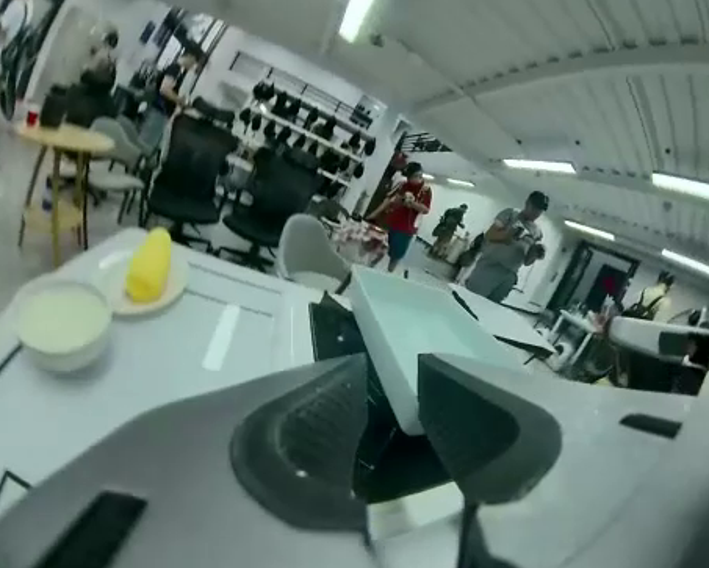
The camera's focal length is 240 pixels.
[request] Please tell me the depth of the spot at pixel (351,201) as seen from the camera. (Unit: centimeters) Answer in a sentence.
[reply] The camera sees the spot at pixel (351,201) at a depth of 347.4 cm.
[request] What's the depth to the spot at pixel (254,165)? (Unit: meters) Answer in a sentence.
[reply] The camera is separated from the spot at pixel (254,165) by 2.660 m.
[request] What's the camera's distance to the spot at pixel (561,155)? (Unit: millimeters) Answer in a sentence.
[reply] The estimated depth of the spot at pixel (561,155) from the camera is 2298 mm.
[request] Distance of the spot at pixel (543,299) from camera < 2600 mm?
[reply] no
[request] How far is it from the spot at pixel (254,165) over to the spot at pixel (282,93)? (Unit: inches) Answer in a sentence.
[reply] The spot at pixel (254,165) and the spot at pixel (282,93) sit about 39.5 in from each other.
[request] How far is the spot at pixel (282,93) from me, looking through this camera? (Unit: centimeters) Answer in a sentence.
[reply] The depth of the spot at pixel (282,93) is 238.2 cm.
